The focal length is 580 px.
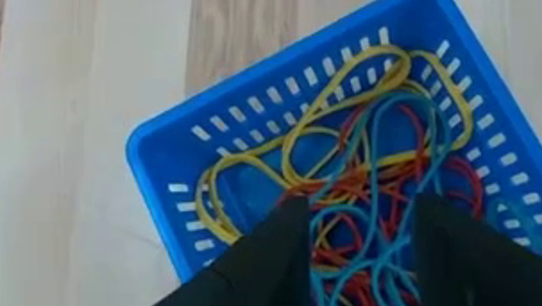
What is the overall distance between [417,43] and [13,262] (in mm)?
186

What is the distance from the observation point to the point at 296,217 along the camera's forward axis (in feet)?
0.31

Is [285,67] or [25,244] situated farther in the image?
[25,244]

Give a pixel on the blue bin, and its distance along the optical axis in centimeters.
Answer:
[274, 99], 20.0 centimeters

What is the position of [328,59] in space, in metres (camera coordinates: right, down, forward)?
(0.019, -0.031, 0.192)

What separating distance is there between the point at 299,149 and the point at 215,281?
6.20 inches

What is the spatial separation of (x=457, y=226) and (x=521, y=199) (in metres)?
0.11

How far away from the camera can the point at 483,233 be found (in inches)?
3.35

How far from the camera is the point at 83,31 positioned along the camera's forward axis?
25.9 centimetres

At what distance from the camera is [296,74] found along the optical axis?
19.1cm

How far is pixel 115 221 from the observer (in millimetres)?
246

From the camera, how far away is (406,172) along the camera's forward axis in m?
0.21

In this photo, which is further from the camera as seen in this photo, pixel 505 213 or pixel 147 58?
pixel 147 58

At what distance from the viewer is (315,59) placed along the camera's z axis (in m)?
0.19

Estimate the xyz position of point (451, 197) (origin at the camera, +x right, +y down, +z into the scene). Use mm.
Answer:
(68, 17, 215)

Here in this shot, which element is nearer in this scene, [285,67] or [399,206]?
[285,67]

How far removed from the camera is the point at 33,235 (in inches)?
9.89
